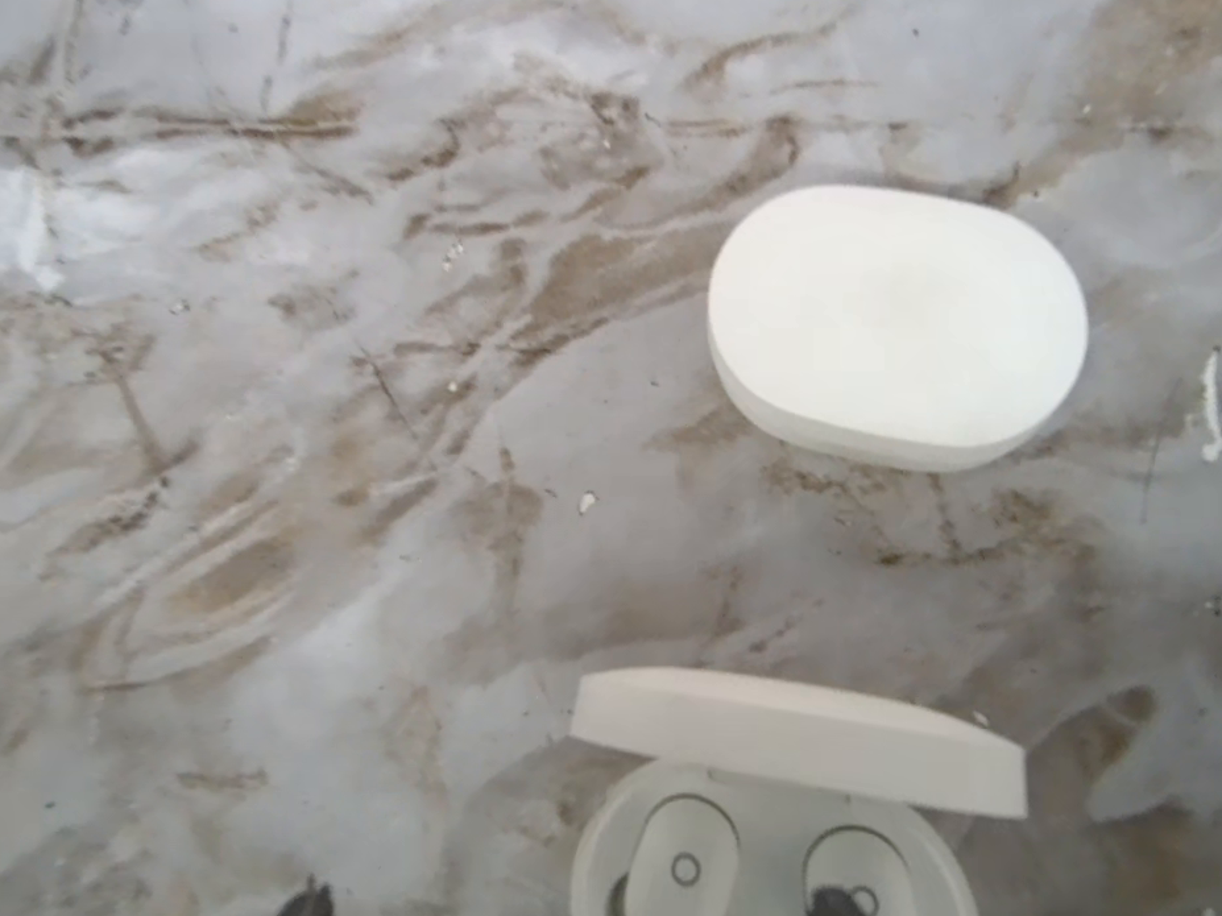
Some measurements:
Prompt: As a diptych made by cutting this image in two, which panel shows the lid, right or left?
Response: Right

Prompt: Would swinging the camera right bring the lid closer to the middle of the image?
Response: Yes

